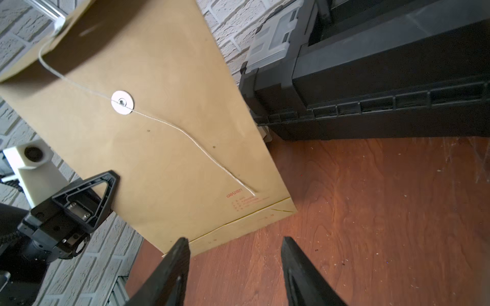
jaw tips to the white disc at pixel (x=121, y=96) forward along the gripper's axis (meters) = 0.12
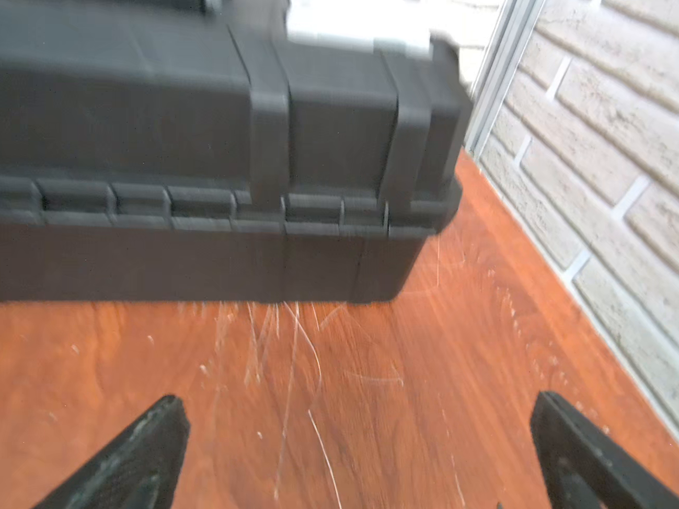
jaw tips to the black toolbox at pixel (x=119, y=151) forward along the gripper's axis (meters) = 0.09
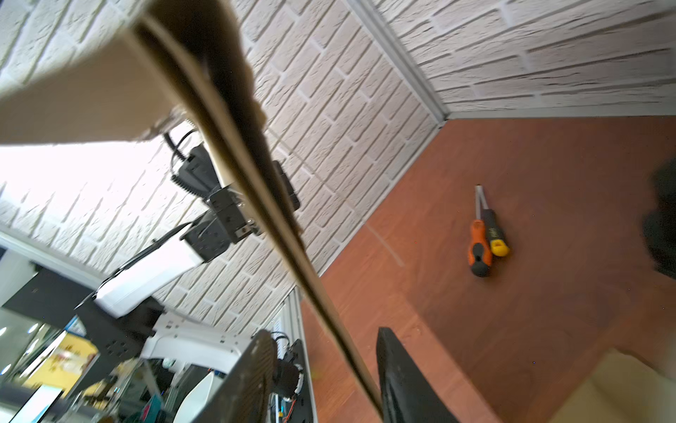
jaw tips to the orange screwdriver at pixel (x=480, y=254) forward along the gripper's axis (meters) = 0.24
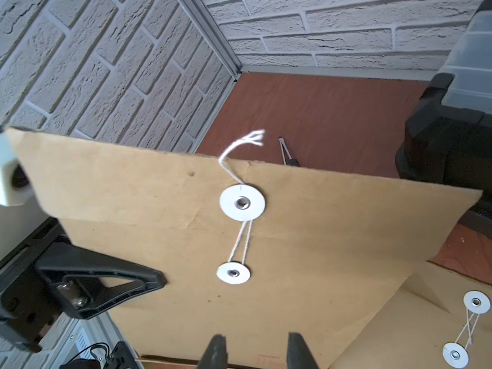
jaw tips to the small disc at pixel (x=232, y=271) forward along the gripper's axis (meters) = 0.08
